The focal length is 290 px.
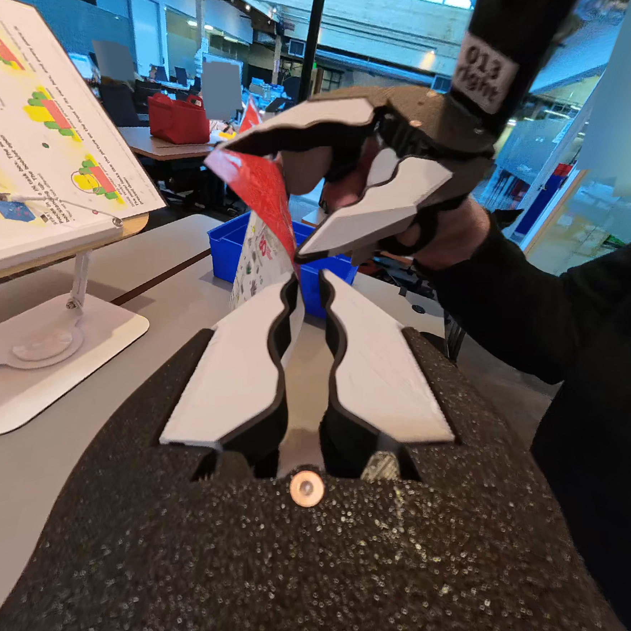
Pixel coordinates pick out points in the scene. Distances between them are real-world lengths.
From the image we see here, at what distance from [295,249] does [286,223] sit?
0.014m

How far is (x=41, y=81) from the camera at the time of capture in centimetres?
34.6

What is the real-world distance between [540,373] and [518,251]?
0.166m

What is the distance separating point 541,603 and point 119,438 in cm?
7.8

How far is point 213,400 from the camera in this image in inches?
2.84

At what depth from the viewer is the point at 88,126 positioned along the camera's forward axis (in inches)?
14.89

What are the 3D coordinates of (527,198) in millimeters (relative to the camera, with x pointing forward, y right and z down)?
(4377, 3221, -1814)

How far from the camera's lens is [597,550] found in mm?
227

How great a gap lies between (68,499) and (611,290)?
445mm

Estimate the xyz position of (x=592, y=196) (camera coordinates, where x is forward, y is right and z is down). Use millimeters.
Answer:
(2964, 2848, -1240)

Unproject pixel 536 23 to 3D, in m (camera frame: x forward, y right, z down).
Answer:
(0.130, 0.102, -0.137)

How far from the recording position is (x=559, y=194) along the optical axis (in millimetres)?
3418

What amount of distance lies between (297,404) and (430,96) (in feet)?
1.236

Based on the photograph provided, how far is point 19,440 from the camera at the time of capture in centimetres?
31.2

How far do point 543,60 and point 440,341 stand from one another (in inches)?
20.70

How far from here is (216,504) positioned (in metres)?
0.050

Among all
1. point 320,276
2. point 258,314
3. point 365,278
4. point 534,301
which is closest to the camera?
point 258,314

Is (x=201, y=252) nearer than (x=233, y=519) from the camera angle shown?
No

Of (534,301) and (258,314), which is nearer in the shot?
(258,314)

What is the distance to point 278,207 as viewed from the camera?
13.6cm

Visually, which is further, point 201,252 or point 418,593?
point 201,252

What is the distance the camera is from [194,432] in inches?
2.57

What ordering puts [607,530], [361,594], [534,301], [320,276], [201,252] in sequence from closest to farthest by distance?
1. [361,594]
2. [320,276]
3. [607,530]
4. [534,301]
5. [201,252]
